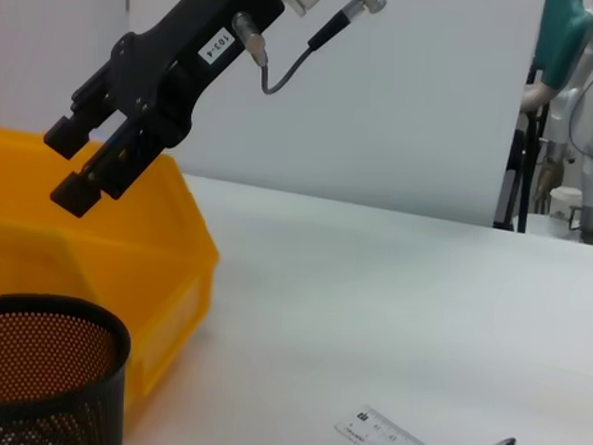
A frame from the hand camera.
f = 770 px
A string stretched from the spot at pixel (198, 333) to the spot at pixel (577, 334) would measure twenty-eight centimetres.
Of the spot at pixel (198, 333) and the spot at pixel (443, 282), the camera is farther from the spot at pixel (443, 282).
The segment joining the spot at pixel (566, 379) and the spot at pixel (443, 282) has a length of fifteen centimetres.
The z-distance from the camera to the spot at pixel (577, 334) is fifty-eight centimetres.
